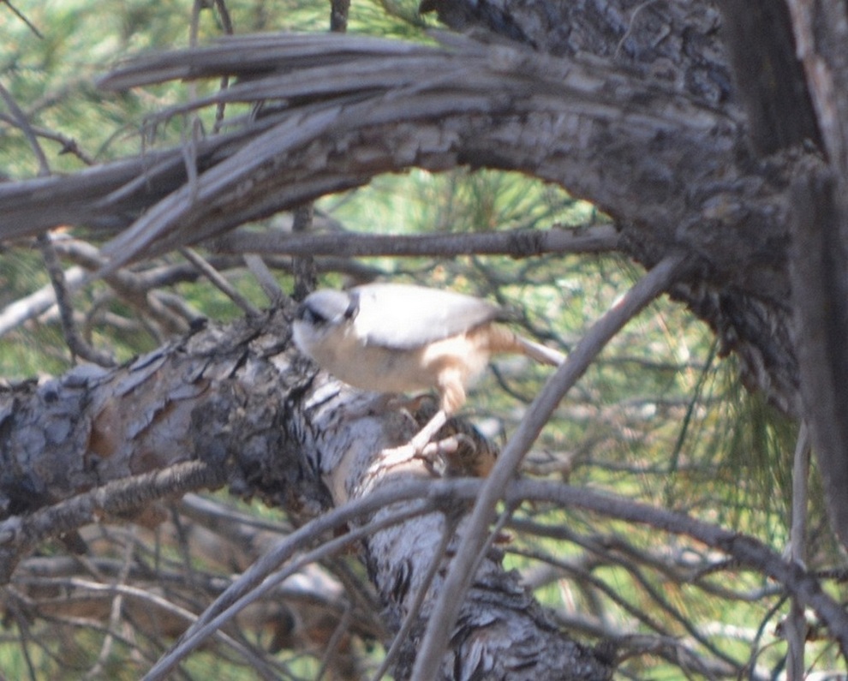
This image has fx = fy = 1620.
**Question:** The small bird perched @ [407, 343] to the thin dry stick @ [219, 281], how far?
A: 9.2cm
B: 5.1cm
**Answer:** A

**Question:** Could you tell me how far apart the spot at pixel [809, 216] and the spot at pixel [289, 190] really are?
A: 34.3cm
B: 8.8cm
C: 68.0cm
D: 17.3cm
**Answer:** D

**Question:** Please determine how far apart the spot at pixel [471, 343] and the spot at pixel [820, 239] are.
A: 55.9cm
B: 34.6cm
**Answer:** B

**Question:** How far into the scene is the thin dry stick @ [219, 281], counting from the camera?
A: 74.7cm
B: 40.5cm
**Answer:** A

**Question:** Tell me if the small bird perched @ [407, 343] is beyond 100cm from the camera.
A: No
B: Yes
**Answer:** A

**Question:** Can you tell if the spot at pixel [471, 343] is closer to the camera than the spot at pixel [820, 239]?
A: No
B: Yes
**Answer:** A

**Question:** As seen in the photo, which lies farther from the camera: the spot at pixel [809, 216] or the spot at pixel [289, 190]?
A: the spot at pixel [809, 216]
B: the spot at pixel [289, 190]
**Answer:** B

